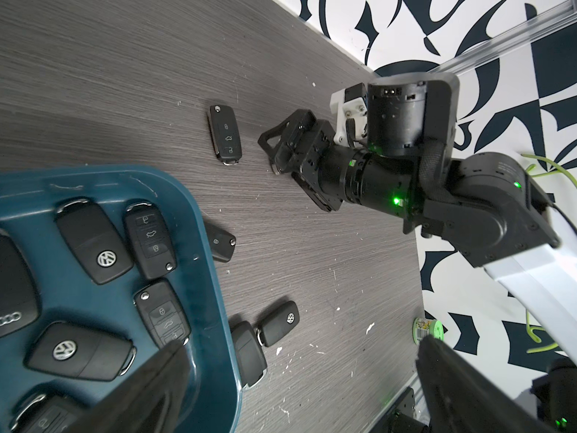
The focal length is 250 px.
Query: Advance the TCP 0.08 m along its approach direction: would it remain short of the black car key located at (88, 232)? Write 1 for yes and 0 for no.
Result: 1
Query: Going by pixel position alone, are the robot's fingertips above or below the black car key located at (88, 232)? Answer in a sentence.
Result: In the photo, the robot's fingertips are below the black car key located at (88, 232).
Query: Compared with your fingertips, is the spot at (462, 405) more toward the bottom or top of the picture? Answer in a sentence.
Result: The spot at (462, 405) is nearer the bottom of the picture than the fingertips.
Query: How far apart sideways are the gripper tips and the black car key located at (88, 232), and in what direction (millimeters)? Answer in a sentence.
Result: To be in line with the black car key located at (88, 232), the fingertips should slide 174 mm to the left.
